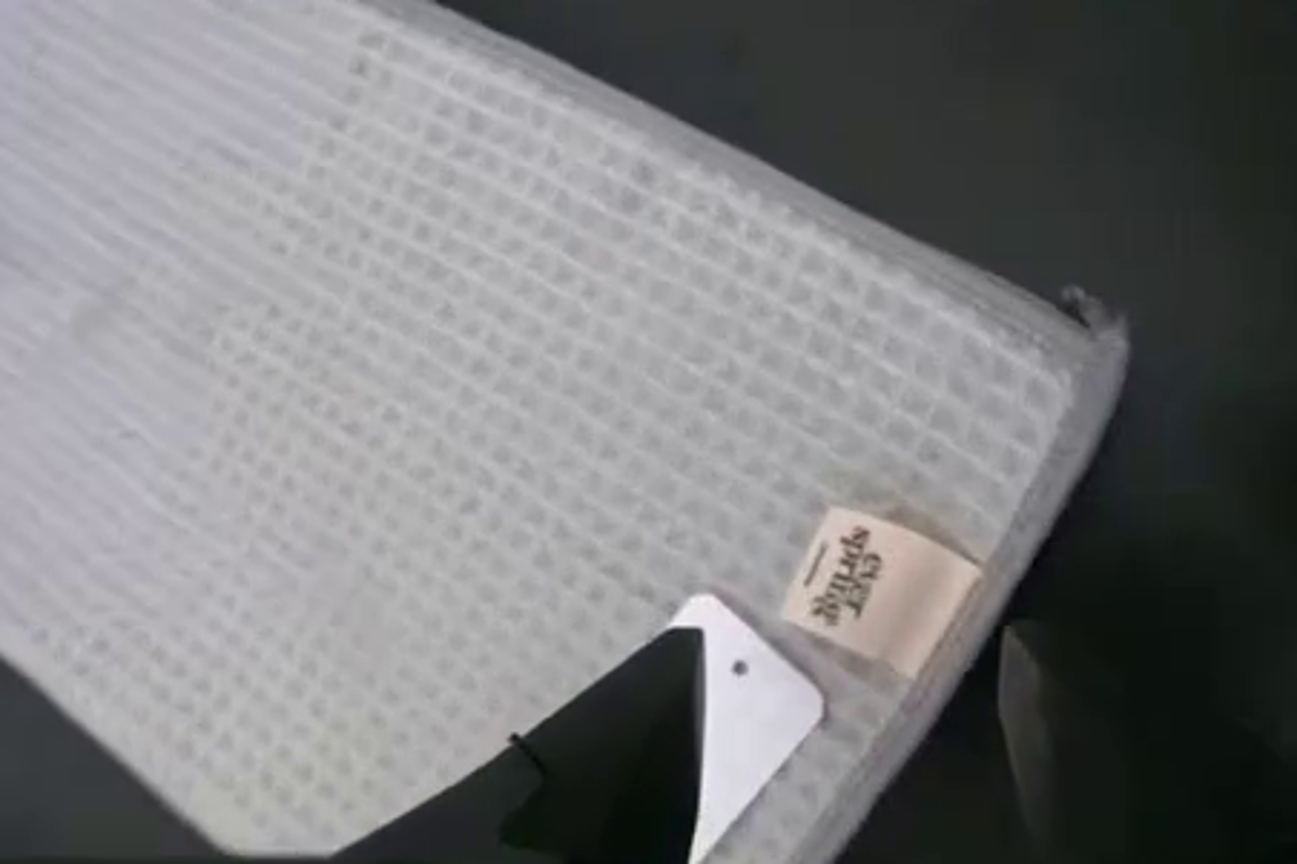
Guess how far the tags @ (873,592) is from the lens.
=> 7.0 in
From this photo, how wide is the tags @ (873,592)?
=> 1.2 in
